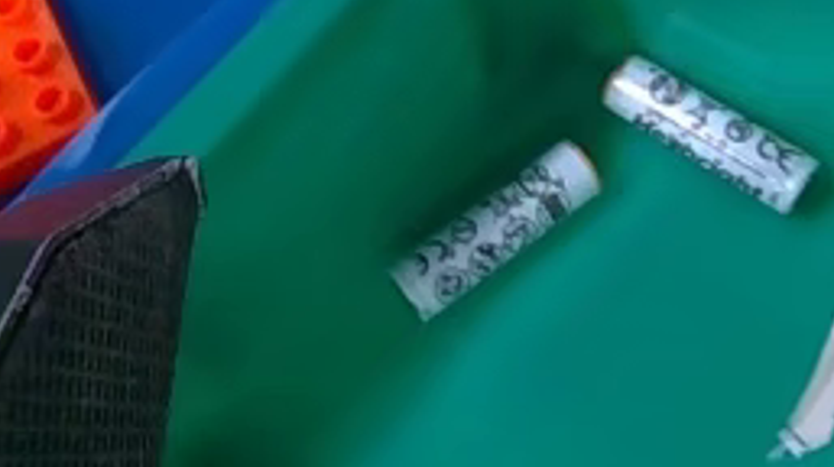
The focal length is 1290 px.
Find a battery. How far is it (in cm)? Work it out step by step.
Pixel: (644, 92)
Endpoints: (614, 75), (803, 189)
Size in the image = √((803 − 614)² + (189 − 75)²) = 221 px
Physical size ≈ 4.4 cm
Distance from the camera = focal length × physical size ÷ size in the image = 1290 × 4.4 ÷ 221 = 25.7 cm
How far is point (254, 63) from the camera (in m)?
0.214
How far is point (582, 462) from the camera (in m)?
0.241
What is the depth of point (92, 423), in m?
0.076
